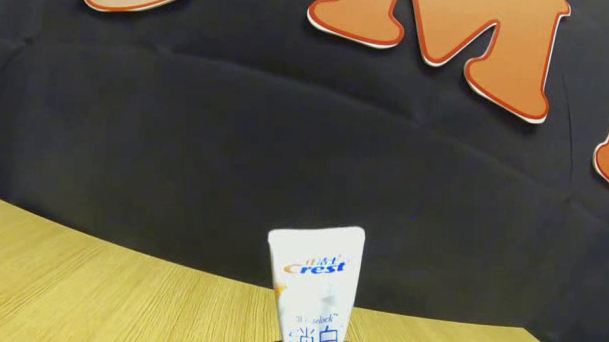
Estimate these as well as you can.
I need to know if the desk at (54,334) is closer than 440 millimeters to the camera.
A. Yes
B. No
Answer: A
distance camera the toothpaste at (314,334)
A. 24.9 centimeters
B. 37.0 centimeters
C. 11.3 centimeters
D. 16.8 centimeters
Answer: C
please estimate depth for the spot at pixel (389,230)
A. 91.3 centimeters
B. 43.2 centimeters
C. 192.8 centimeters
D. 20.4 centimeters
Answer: B
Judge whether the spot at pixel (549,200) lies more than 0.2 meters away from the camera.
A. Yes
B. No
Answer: A
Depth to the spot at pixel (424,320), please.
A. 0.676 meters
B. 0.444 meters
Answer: B
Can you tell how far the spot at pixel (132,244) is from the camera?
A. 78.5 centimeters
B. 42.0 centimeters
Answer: B
